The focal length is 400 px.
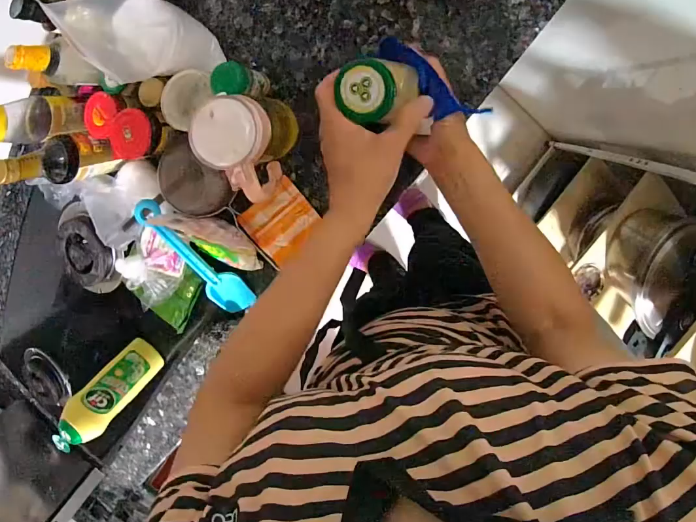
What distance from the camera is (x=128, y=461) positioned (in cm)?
82.9

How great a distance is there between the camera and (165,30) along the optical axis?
0.372 m

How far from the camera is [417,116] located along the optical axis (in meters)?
0.362

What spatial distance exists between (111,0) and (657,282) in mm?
878

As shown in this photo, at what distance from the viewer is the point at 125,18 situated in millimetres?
352

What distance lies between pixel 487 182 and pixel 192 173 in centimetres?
39.4

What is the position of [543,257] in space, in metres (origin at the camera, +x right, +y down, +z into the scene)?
(0.198, -0.001, 0.374)

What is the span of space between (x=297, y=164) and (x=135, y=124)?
0.225 metres

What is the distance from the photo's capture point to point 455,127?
400 mm

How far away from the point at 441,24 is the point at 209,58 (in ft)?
1.013

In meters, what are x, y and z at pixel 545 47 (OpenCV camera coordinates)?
(0.701, -0.726, 1.132)

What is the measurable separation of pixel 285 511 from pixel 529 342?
29.4 centimetres

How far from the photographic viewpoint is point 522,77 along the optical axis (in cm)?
115.4

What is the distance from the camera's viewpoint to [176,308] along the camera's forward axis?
602 mm

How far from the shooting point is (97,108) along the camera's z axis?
44.5 cm

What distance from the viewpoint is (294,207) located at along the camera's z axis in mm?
547

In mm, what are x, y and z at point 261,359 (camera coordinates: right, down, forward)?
(-71, 83, 322)
